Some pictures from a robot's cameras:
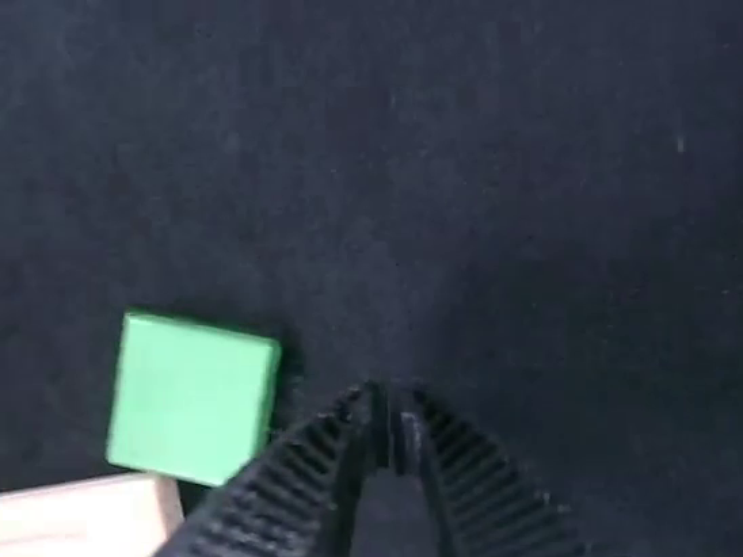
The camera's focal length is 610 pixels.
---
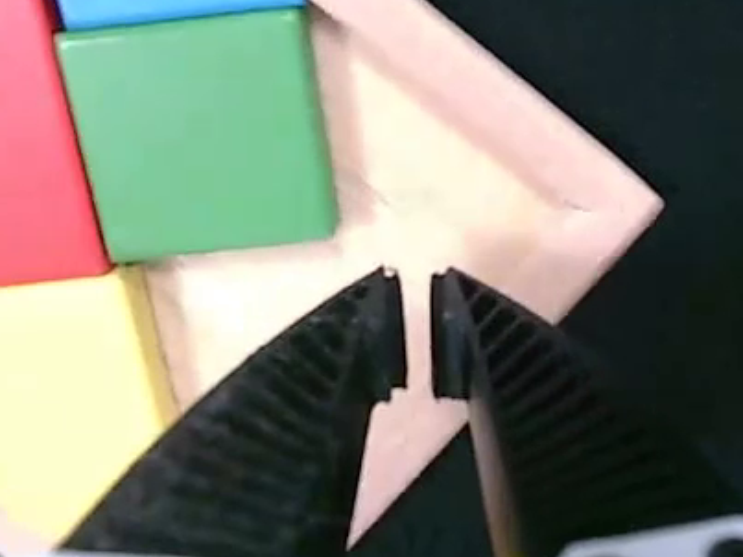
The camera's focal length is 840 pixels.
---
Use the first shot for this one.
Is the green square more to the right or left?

left

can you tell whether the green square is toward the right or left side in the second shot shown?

left

